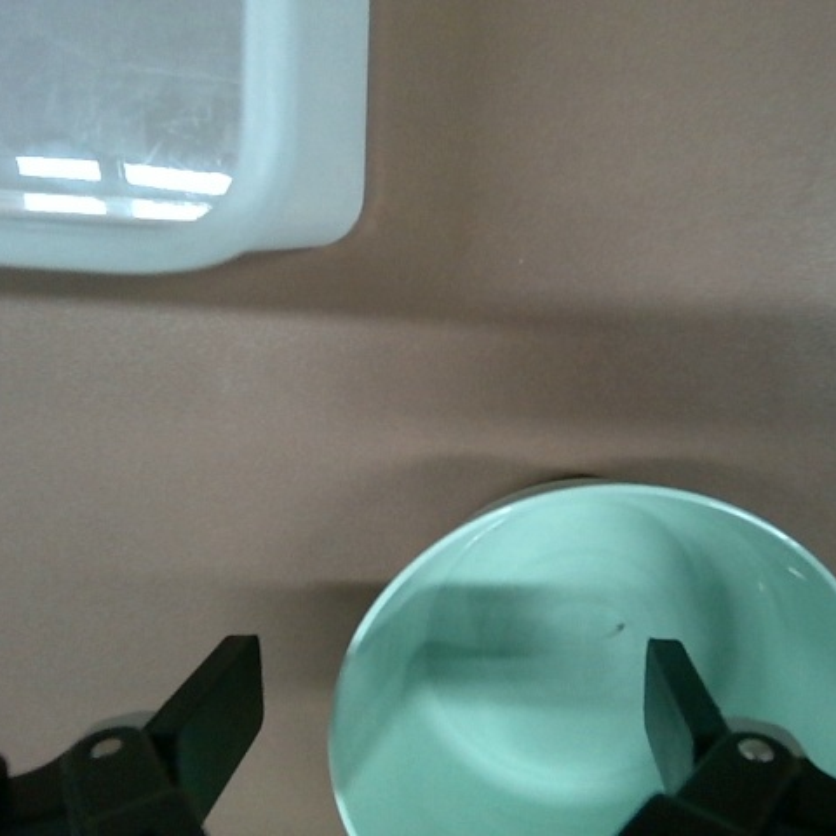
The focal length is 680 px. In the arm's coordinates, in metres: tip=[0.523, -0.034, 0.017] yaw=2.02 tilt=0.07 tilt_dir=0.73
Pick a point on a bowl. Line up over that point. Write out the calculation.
Bowl: at (525, 681)
Spot straight below the gripper: (454, 655)
Gap right in the picture ≈ 0.018 m
Gap up in the picture ≈ -0.009 m
Picture right, in the arm's axes = (cos(yaw), sin(yaw)) = (cos(2.02), sin(2.02)) = (-0.434, 0.901)
Picture up, in the arm's axes = (-sin(yaw), cos(yaw)) = (-0.901, -0.434)
Move = gap right · picture right + gap up · picture up = 0.018 · (-0.434, 0.901) + (-0.009) · (-0.901, -0.434) = (0.000, 0.020) m
Goal = tip + move = (0.523, -0.034) + (0.000, 0.020) = (0.523, -0.014) m
Length of the move = √(0.000² + 0.020²) = 0.02000 m
Lined up before moving (within 0.02 m)? 0.02000 ≥ 0.02, so no
